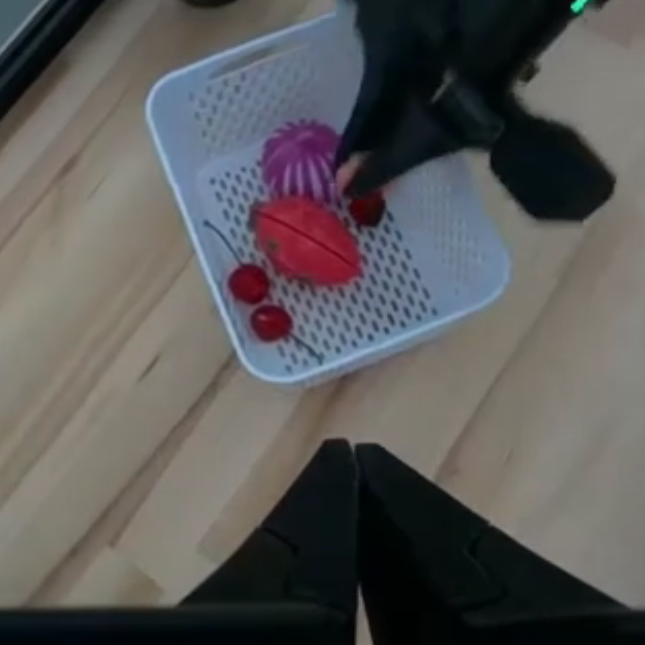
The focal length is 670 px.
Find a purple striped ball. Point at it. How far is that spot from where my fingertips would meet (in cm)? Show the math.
Where the fingertips would meet: at (352, 480), depth ≈ 11.0 cm
Purple striped ball: at (301, 143), depth ≈ 40.0 cm
Ahead = object depth − fingertip depth = 40.0 − 11.0 = 29.0 cm
Right of the fingertips ≈ -0.4 cm
Down from the fingertips ≈ -15.2 cm
Distance = √(ahead² + right² + down²) = √(29.0² + (-0.4)² + (-15.2)²) = 32.7 cm
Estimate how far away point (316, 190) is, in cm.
40.8
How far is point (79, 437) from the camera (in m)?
0.414
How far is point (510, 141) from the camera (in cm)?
28.1
